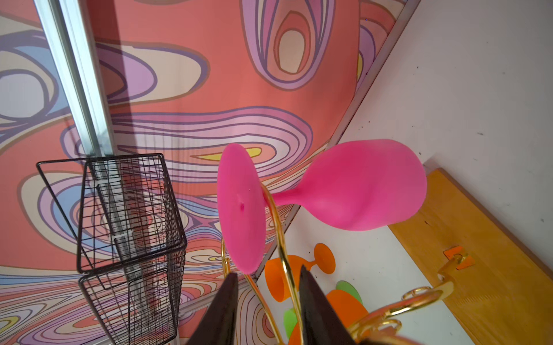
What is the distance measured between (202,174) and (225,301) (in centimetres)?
36.5

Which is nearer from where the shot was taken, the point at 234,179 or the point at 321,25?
the point at 234,179

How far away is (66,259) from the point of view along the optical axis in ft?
1.350

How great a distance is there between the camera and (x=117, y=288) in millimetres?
559

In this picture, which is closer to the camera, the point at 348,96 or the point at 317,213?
the point at 317,213

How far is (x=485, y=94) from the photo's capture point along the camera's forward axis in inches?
10.04

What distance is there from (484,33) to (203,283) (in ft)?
3.145

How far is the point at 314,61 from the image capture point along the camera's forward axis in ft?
1.124

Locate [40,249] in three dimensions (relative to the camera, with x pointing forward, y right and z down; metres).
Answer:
(0.370, -0.431, 0.140)

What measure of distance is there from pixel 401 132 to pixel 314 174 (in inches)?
11.09

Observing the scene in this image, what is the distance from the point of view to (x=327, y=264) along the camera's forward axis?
522 millimetres

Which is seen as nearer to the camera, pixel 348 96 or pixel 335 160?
pixel 335 160

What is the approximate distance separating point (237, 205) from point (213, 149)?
272 mm

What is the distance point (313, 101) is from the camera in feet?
1.315

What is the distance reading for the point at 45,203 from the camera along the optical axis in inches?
12.43

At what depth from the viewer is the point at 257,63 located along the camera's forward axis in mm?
307

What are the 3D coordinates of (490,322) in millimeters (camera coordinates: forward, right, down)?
(258, 301, 187)
